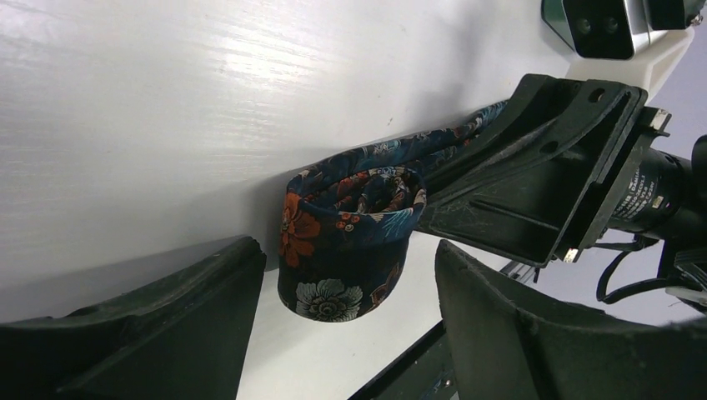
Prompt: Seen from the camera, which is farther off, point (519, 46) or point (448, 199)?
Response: point (519, 46)

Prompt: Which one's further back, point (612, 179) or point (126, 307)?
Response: point (612, 179)

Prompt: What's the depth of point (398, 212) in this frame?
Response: 5.4 inches

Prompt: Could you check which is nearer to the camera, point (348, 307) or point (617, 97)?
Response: point (348, 307)

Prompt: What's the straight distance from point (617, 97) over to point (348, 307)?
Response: 6.2 inches

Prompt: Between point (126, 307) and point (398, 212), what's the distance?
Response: 3.5 inches

